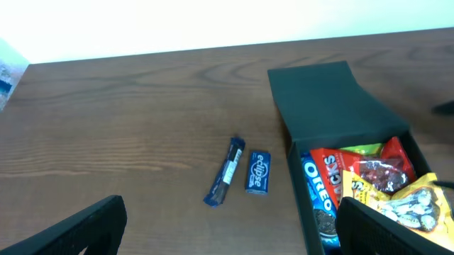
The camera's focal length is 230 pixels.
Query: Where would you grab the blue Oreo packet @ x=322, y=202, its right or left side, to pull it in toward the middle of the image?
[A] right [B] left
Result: B
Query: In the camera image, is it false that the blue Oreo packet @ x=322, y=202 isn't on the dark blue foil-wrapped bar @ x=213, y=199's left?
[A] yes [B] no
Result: B
